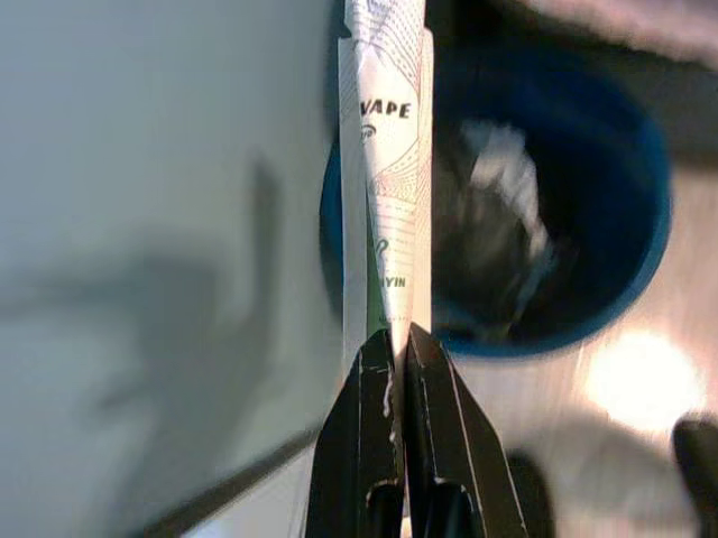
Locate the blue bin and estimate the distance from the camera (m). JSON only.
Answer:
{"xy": [629, 281], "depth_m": 0.375}

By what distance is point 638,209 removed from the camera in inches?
16.00

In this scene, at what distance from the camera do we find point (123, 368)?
210mm

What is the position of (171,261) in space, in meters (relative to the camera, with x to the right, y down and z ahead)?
(-0.096, -0.004, 0.229)

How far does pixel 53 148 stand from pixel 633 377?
0.674 metres

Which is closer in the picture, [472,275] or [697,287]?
[472,275]

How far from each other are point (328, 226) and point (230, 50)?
0.642ft

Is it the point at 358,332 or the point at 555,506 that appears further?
the point at 555,506

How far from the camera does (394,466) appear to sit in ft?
0.226

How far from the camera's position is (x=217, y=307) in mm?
282

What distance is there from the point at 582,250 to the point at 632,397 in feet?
0.849

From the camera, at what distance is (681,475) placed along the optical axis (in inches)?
22.95

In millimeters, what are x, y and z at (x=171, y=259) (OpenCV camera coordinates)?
(-96, -5, 229)

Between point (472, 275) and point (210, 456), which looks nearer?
point (210, 456)

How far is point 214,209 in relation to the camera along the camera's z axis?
25.9cm

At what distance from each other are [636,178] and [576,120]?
9.2 centimetres

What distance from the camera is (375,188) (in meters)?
0.099

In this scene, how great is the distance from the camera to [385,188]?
99 mm
